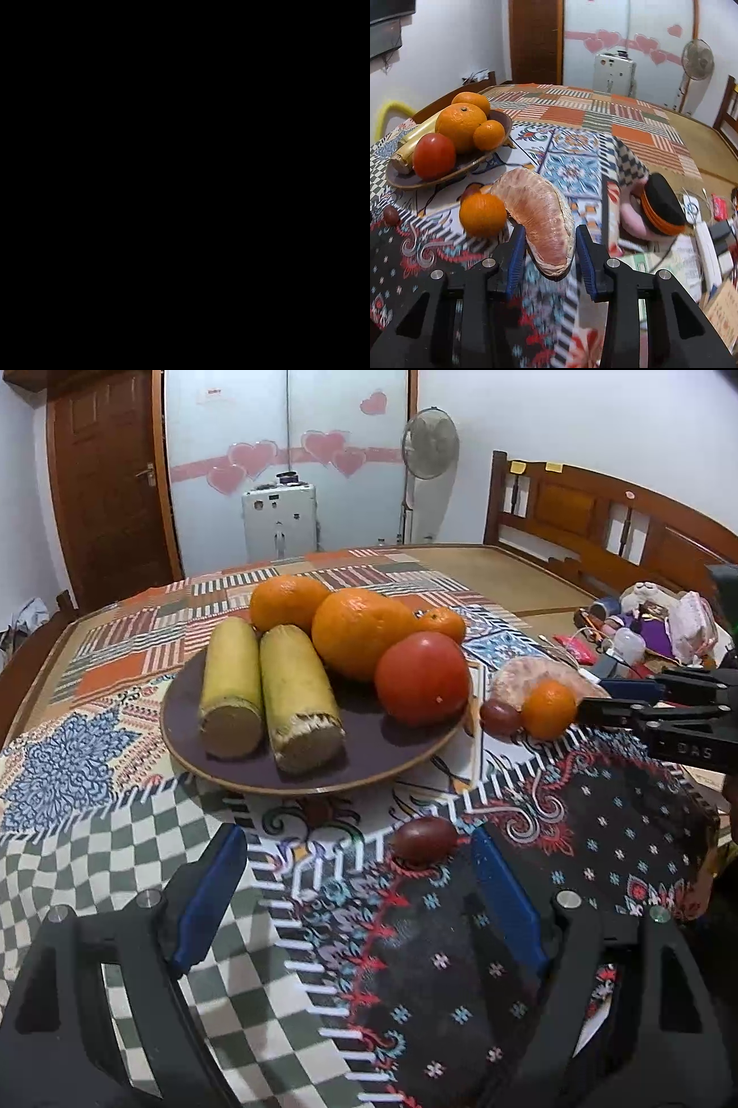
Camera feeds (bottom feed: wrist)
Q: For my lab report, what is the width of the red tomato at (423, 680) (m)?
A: about 0.047 m
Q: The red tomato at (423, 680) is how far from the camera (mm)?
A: about 159 mm
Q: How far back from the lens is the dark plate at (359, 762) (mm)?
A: about 170 mm
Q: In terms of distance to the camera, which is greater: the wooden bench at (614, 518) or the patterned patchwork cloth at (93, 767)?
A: the wooden bench
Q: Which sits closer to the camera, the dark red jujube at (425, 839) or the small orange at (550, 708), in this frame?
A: the dark red jujube
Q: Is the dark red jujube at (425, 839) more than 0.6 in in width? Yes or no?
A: yes
